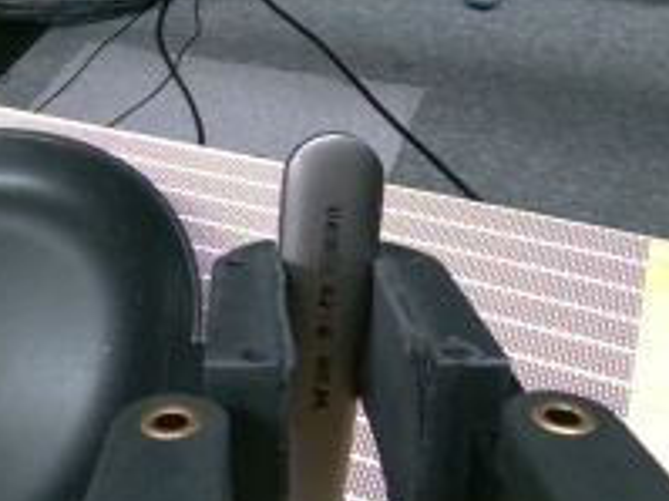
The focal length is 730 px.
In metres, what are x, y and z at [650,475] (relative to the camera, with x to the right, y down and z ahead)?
(0.026, 0.019, 0.063)

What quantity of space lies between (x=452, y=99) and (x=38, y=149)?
1.08 metres

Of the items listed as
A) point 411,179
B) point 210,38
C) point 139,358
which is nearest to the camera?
point 139,358

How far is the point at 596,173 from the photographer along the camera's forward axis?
1159mm

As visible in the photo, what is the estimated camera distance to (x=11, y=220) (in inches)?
10.77

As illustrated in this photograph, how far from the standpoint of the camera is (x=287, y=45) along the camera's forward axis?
141.7 centimetres

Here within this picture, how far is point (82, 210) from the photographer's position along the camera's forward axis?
0.881ft

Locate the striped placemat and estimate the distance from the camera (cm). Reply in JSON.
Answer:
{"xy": [539, 267], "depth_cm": 26.8}

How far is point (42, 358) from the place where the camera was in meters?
0.24

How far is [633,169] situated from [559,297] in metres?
0.99

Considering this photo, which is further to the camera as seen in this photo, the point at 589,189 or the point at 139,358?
the point at 589,189

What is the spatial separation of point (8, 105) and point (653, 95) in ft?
3.79

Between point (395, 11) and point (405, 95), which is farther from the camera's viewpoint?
point (395, 11)

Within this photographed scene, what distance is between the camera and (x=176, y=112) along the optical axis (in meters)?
1.32

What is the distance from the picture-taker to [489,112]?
49.54 inches

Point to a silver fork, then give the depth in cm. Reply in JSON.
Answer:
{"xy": [324, 290], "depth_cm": 9.8}

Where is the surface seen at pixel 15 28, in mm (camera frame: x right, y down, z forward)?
(-681, -474, 1496)

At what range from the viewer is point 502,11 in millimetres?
1436

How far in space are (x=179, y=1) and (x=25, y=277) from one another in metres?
1.40
